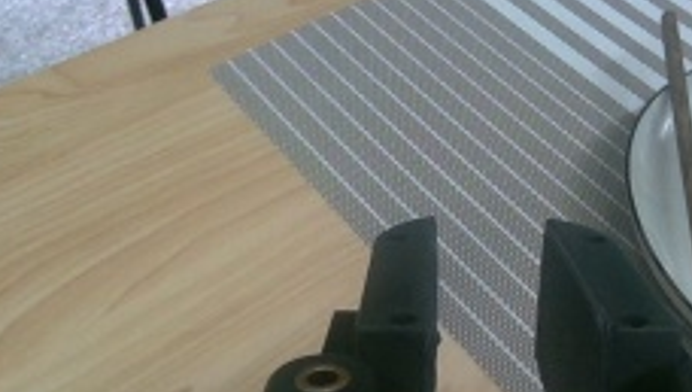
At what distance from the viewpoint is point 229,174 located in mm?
298

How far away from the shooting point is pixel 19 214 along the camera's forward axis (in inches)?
11.41

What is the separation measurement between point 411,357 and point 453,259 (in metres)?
0.192

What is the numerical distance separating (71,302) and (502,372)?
0.166 meters

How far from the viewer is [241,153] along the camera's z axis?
0.305m

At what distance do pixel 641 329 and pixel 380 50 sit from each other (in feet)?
0.953

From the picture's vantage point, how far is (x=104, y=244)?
278 mm

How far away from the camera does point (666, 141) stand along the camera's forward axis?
27.3 cm

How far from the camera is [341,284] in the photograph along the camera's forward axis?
26.0 centimetres

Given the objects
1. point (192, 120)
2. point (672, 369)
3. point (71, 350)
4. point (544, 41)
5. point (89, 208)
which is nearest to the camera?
point (672, 369)

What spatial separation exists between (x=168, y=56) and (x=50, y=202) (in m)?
0.098

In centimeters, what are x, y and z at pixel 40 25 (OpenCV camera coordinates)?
(-56.5, -31.4, 133.8)

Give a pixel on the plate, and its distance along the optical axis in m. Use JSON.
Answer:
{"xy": [684, 268], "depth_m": 0.231}

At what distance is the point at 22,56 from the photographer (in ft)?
4.217

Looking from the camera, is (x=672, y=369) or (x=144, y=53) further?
(x=144, y=53)

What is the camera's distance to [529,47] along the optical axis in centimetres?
34.4

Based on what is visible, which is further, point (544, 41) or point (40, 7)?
point (40, 7)

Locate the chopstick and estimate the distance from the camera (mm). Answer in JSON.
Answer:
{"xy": [690, 177], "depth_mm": 243}

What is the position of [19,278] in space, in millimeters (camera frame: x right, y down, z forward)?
(-126, 33, 270)
